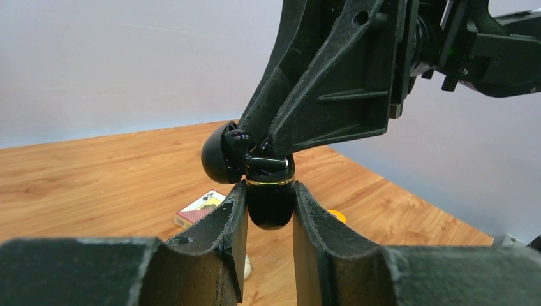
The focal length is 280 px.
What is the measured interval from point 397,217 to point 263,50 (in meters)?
0.60

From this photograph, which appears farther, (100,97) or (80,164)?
(100,97)

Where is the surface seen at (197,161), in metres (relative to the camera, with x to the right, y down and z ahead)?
(-0.170, 0.013, 0.603)

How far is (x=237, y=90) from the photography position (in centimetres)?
83.7

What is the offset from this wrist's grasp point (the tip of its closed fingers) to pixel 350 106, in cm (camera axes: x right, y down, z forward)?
(4.3, -4.5, 0.4)

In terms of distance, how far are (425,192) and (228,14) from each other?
682 millimetres

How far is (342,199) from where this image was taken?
59.5 cm

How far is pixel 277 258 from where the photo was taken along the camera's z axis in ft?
0.23

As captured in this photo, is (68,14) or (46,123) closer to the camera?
(68,14)

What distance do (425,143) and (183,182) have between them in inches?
22.61

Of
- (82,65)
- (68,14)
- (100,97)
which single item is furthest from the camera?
(100,97)

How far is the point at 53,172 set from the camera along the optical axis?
1.538 ft

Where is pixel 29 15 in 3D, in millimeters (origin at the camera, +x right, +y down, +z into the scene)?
(-414, -236, 460)

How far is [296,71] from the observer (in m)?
0.16

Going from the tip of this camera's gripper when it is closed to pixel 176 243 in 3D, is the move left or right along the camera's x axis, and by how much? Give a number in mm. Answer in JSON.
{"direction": "left", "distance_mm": 23}

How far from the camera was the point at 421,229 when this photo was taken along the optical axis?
21.81 inches

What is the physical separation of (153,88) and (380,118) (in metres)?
0.63

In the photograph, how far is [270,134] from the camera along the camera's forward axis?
0.12 m

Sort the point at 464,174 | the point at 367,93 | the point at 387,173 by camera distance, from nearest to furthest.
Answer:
the point at 367,93 < the point at 464,174 < the point at 387,173

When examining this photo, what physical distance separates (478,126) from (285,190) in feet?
2.16

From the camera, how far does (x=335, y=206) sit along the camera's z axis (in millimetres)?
563

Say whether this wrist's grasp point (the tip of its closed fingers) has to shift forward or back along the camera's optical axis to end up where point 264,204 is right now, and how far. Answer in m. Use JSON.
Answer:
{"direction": "back", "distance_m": 0.039}

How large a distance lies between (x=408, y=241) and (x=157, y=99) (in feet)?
2.10

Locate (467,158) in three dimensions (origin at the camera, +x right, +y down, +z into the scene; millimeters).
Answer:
(440, 6, 624)

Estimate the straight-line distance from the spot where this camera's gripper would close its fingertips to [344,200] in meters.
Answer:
0.47

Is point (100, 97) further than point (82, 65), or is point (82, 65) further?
point (100, 97)

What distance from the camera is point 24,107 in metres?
0.51
